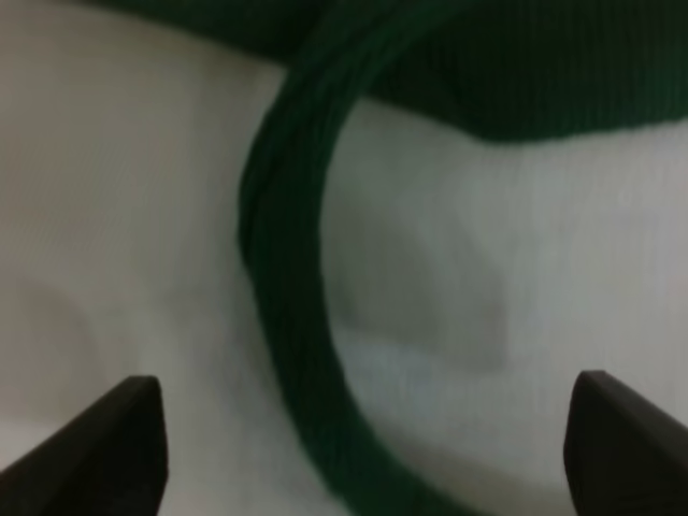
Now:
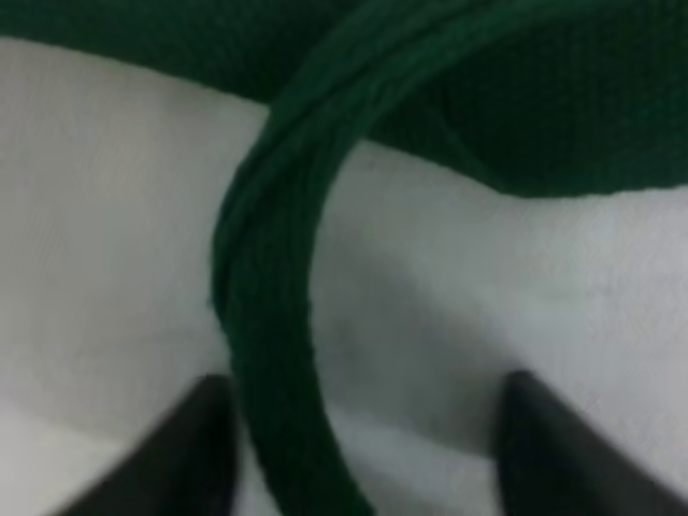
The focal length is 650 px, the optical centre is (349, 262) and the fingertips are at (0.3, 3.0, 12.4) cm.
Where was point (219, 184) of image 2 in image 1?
[251, 133]
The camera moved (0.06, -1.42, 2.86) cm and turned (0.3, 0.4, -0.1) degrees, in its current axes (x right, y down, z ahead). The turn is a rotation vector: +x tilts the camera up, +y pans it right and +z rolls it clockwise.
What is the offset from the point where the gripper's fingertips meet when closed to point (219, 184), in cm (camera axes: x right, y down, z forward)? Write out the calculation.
Match in image 1: (251, 133)
Lens distortion: small
Corrected for the turn = (251, 133) rotated by (-0.3, -0.4, 0.1) degrees = (247, 136)
Disparity in y = 136 - 184 = -48 px
Pixels from centre = 136 - 262 = -126 px
Depth = (focal length * move down - pixels from centre * move ahead) / disparity = (650 * (-1.42) - (-126) * 2.86) / (-48) = (-923 - (-360.36)) / (-48) = -562.64 / (-48) = 11.7 cm
Right of the camera = (x - centre x) * depth / focal length = (219 - 349) * 11.7 / 650 = -2.3 cm
Down from the camera = (y - centre y) * depth / focal length = (184 - 262) * 11.7 / 650 = -1.4 cm
From the fingertips = (right, down, depth) - fingertips = (-2.3, -1.4, 11.7) - (0.3, 3.0, 12.4) = (-2.6, -4.4, -0.7) cm
Between the fingers? no
